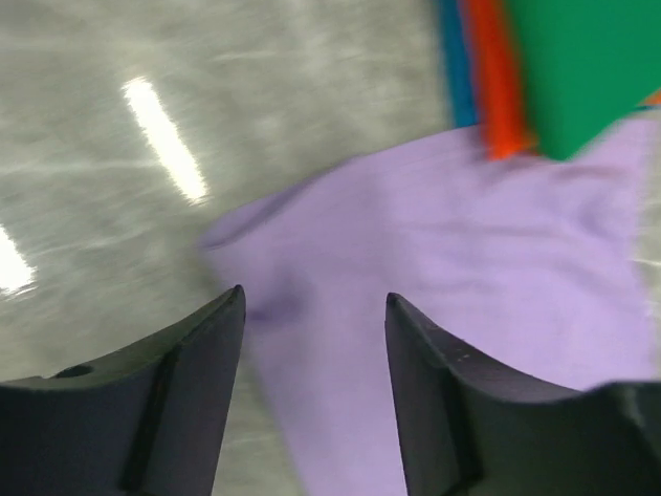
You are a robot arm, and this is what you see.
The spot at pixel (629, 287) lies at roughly 36.8 cm from the camera.
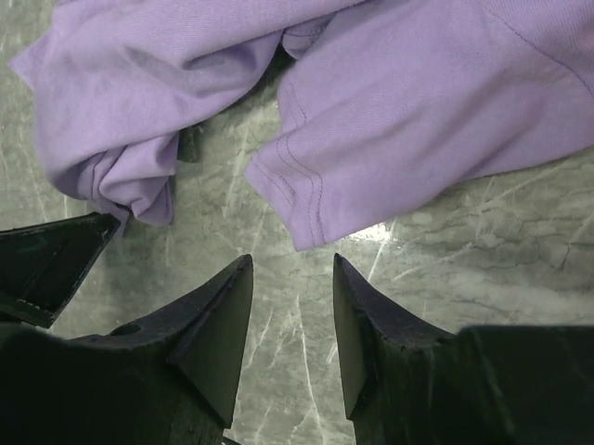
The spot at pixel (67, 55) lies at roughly 21.8 cm from the camera.
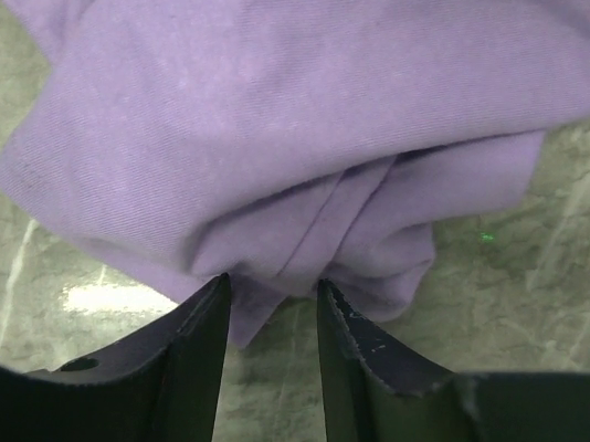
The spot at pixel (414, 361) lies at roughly 8.0 cm from the camera.
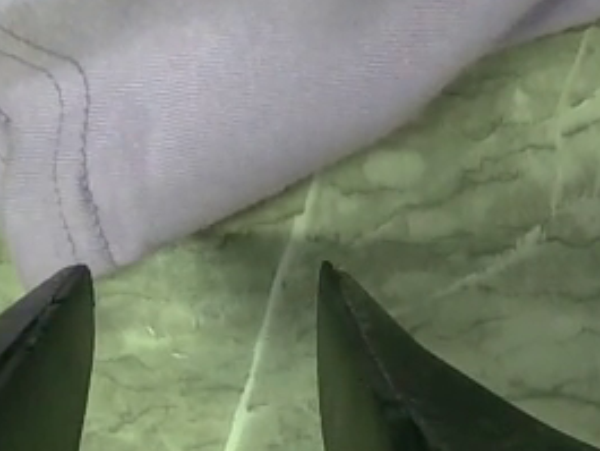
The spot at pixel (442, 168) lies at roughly 15.3 cm from the camera.
